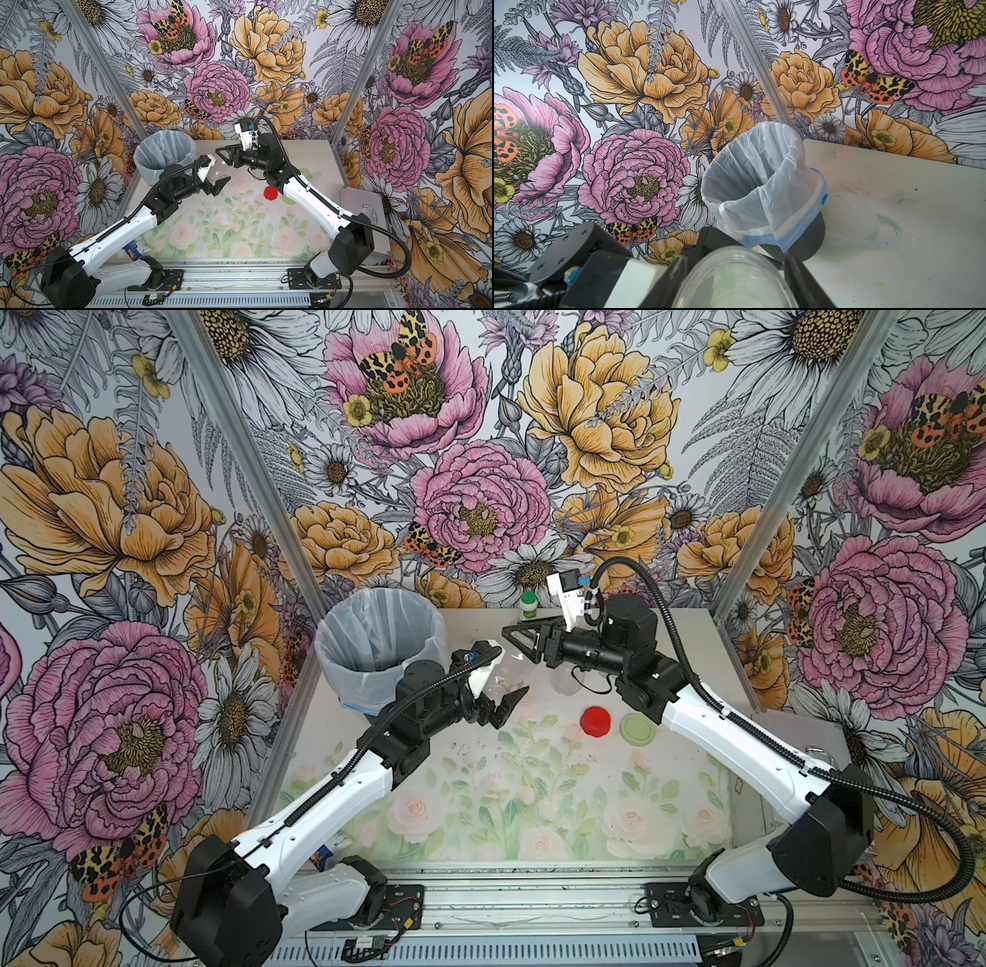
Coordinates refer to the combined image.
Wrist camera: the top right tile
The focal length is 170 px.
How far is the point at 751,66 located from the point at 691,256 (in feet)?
2.136

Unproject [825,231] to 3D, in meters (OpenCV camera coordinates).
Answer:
(0.234, 0.170, 0.444)

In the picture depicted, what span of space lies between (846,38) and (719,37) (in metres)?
0.388

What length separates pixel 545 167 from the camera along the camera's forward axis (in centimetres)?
48.7

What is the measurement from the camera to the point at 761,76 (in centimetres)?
66.6

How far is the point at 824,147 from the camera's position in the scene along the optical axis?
645mm

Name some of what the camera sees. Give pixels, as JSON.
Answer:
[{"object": "clear jar", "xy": [733, 277]}]

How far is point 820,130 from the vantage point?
0.658 meters

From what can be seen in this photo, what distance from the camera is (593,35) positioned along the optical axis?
45.6cm

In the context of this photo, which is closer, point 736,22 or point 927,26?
point 927,26

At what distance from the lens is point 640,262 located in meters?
0.107

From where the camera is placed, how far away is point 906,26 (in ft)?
1.017

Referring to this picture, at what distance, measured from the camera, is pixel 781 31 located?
0.511 meters

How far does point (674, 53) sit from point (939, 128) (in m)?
0.701

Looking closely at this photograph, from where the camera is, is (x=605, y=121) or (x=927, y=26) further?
(x=605, y=121)

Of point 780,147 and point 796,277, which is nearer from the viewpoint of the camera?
point 796,277

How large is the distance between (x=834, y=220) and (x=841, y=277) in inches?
4.93

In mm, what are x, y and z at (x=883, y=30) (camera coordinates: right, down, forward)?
(289, -238, 337)
